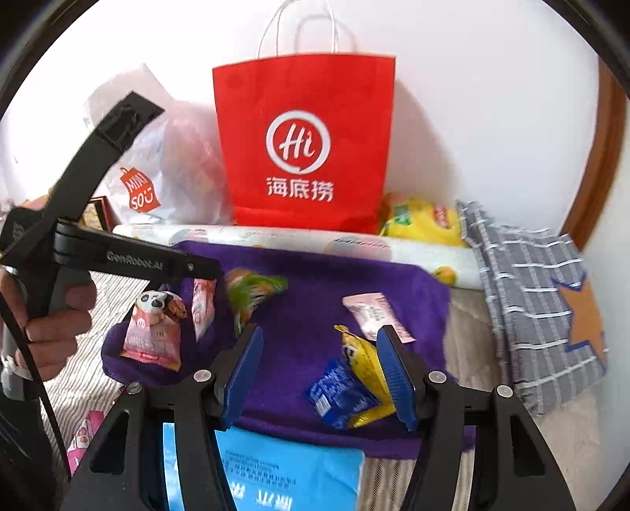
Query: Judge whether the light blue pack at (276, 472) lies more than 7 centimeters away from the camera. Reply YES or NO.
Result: YES
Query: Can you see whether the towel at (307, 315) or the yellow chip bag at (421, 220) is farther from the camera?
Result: the yellow chip bag
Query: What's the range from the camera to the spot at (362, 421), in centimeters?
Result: approx. 15.6 centimeters
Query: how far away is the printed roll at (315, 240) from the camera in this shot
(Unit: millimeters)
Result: approx. 304 millimeters
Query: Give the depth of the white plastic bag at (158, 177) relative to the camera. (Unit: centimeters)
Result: approx. 29.0 centimeters
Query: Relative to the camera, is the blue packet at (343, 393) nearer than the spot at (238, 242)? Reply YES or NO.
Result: YES
